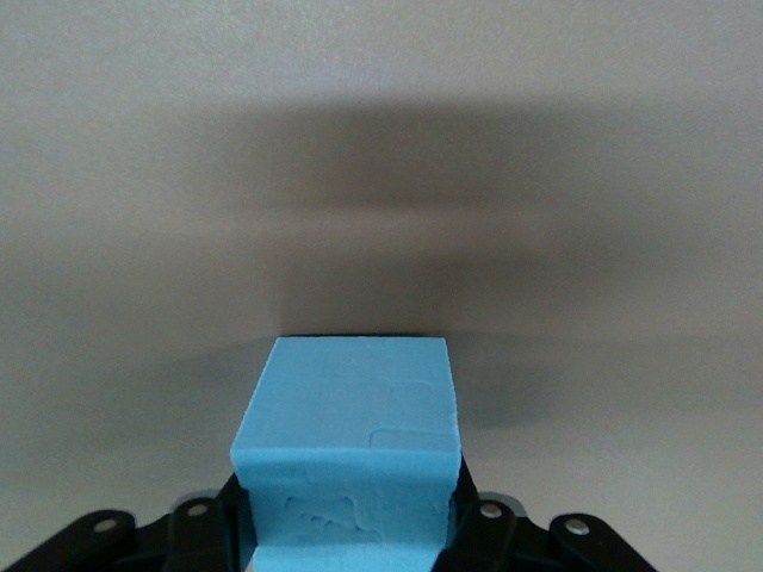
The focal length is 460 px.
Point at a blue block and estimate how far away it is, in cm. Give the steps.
Location: (346, 453)
Opposite edges: (231, 454), (460, 454)
Size in the image = 460 - 231 = 229 px
Actual size ≈ 5.7 cm
Distance from the camera = focal length · actual size / size in the image = 460 · 5.7 / 229 = 11.4 cm
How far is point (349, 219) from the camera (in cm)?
14.9
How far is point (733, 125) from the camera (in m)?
0.145
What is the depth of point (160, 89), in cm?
12.8
